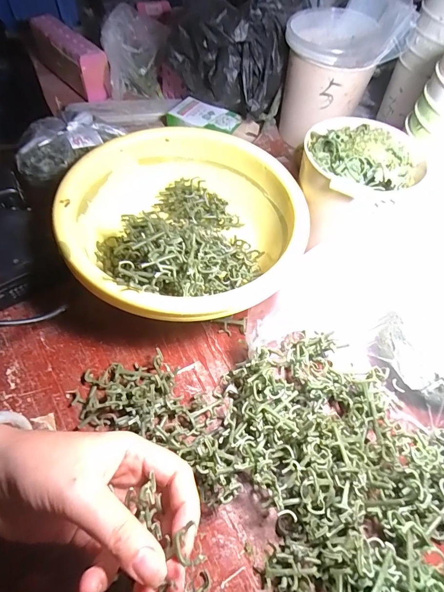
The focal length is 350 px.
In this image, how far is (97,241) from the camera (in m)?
0.360

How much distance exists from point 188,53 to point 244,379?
1.531ft

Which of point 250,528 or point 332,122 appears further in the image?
point 332,122

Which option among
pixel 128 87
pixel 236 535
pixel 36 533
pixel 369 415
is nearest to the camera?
pixel 36 533

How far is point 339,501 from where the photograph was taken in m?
0.244

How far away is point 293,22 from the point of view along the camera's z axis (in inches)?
17.73

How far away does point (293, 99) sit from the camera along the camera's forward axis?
1.618 ft

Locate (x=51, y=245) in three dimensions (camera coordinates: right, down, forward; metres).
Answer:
(-0.162, -0.048, 0.328)

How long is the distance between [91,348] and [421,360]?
0.303 meters

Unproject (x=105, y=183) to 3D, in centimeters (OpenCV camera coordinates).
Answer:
(-12.5, -12.1, 37.1)

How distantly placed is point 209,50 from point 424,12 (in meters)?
0.259

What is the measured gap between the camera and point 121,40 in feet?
1.813

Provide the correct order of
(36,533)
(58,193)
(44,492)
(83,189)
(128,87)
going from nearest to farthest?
(44,492), (36,533), (58,193), (83,189), (128,87)

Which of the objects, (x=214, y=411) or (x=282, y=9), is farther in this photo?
(x=282, y=9)

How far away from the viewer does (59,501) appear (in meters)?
0.182

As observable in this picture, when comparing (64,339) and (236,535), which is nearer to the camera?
(236,535)

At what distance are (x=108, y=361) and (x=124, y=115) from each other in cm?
40.8

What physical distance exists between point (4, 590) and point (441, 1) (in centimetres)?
66.5

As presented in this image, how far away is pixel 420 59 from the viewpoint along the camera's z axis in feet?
1.386

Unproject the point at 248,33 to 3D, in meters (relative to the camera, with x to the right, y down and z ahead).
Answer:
(0.034, -0.337, 0.450)

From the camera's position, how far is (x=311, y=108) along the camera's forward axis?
47.4 centimetres

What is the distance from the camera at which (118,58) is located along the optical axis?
55.3cm

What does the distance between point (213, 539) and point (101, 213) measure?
1.040 feet
